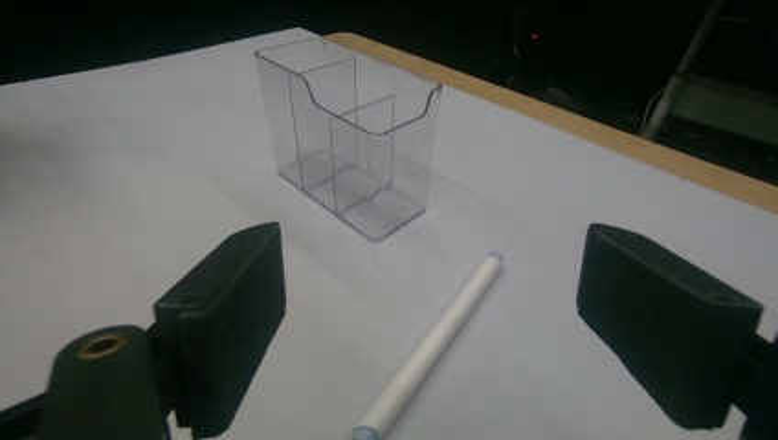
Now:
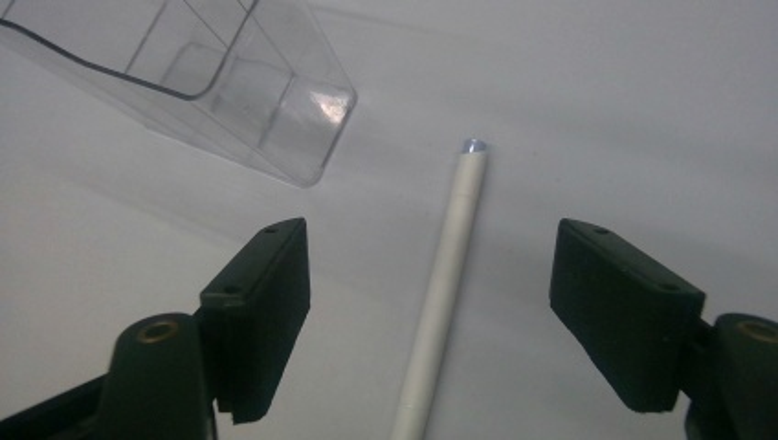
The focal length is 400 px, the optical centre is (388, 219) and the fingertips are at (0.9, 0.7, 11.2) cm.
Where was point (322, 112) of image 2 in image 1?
[398, 209]
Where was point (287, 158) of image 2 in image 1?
[363, 222]
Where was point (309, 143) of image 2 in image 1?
[383, 220]
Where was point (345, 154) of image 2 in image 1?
[405, 235]
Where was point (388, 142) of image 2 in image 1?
[436, 239]
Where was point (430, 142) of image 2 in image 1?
[465, 248]
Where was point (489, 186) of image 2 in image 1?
[498, 282]
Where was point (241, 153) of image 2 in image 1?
[335, 208]
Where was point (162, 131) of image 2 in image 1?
[288, 178]
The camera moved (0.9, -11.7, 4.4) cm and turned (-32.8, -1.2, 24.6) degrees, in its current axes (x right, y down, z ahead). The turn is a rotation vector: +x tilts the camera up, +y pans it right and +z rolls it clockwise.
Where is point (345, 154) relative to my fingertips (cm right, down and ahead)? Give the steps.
Match in image 1: (405, 235)
Lens distortion: small
With the camera's turn undone = (405, 235) rotated by (32.8, 1.2, -24.6) degrees = (368, -21)
Shift in y = -21 − 154 = -175 px
Pixels from centre = -21 − 219 = -240 px
Depth = (focal length × move down − pixels from centre × move ahead) ÷ shift = (400 × (-11.7) − (-240) × 4.4) ÷ (-175) = (-4680 − (-1056)) ÷ (-175) = -3624 ÷ (-175) = 20.7 cm
Right of the camera = (x − centre x) × depth ÷ focal length = (345 − 388) × 20.7 ÷ 400 = -2.2 cm
Down from the camera = (y − centre y) × depth ÷ focal length = (154 − 219) × 20.7 ÷ 400 = -3.4 cm
Offset = (right, down, depth) − fingertips = (-2.2, -3.4, 20.7) − (0.9, 0.7, 11.2) = (-3.1, -4.1, 9.5) cm
Between the fingers? no
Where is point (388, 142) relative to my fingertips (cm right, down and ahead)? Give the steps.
Match in image 1: (436, 239)
Lens distortion: small
With the camera's turn undone = (436, 239) rotated by (32.8, 1.2, -24.6) degrees = (402, -33)
Shift in y = -33 − 142 = -175 px
Pixels from centre = -33 − 219 = -252 px
Depth = (focal length × move down − pixels from centre × move ahead) ÷ shift = (400 × (-11.7) − (-252) × 4.4) ÷ (-175) = (-4680 − (-1108.8)) ÷ (-175) = -3571.2 ÷ (-175) = 20.4 cm
Right of the camera = (x − centre x) × depth ÷ focal length = (388 − 388) × 20.4 ÷ 400 = 0.0 cm
Down from the camera = (y − centre y) × depth ÷ focal length = (142 − 219) × 20.4 ÷ 400 = -3.9 cm
Offset = (right, down, depth) − fingertips = (0.0, -3.9, 20.4) − (0.9, 0.7, 11.2) = (-0.9, -4.6, 9.2) cm
Between the fingers? no
